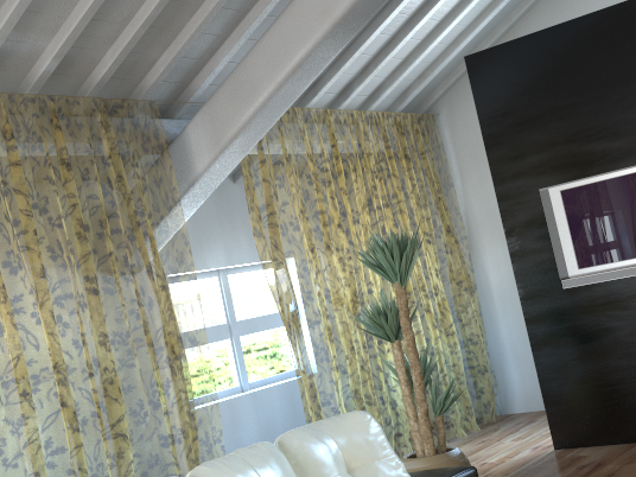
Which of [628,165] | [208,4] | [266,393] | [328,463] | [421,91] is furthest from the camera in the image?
[421,91]

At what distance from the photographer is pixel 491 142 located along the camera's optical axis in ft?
22.7

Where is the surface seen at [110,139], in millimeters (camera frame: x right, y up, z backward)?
(-3123, 1494, -15684)

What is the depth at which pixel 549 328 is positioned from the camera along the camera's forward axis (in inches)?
267

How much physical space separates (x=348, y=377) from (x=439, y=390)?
2.14 metres

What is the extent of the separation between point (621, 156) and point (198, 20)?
2.67m

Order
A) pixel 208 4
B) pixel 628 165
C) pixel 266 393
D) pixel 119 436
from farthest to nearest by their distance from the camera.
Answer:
1. pixel 119 436
2. pixel 266 393
3. pixel 628 165
4. pixel 208 4

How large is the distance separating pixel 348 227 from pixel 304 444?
34.8 feet

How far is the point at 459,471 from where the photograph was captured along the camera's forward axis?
13.0ft

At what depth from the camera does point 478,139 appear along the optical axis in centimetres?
880

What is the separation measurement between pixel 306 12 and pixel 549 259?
2.29 m

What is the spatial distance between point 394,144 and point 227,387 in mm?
8219

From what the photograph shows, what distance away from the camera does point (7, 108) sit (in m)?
10.0

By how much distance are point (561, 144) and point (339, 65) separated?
1.66 metres

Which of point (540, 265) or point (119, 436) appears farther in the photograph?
point (119, 436)

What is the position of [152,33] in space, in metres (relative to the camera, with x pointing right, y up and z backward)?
(-0.92, 1.14, -5.79)

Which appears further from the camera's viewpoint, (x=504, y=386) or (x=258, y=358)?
(x=504, y=386)

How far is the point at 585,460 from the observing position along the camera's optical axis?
6.30 metres

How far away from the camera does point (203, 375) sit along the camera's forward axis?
10807 millimetres

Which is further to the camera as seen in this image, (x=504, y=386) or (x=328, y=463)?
(x=504, y=386)

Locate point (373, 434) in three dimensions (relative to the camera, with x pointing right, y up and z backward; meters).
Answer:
(0.20, -0.71, -3.88)

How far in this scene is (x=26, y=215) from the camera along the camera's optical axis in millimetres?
14235

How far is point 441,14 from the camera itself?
775 centimetres
